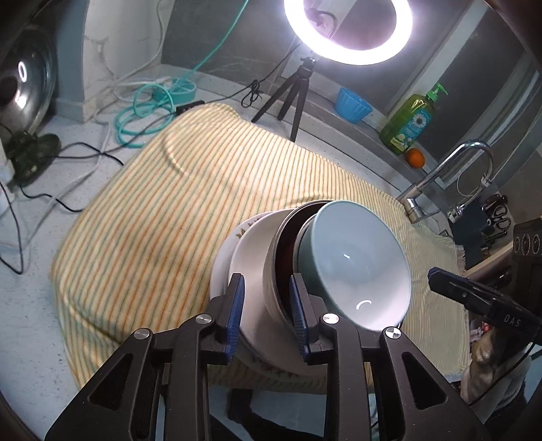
How far does the camera sit from the point at (288, 122) in millimeters? Tell me briefly.
Answer:
Roughly 504 mm.
How far does the camera sit from the point at (433, 296) in millimeters? Tell me briefly.
Answer:
Roughly 335 mm.
How far does the camera sit from the point at (432, 198) in millimeters? Tell me briefly.
Answer:
Roughly 561 mm.
How far does the camera sit from the point at (311, 89) in millimeters? Tell me briefly.
Answer:
Roughly 515 mm.
How far does the camera sit from the point at (119, 163) in millimeters? Tell me briefly.
Answer:
Roughly 259 mm.
How far does the camera sit from the point at (369, 238) in millimeters? Tell me briefly.
Answer:
Roughly 155 mm.
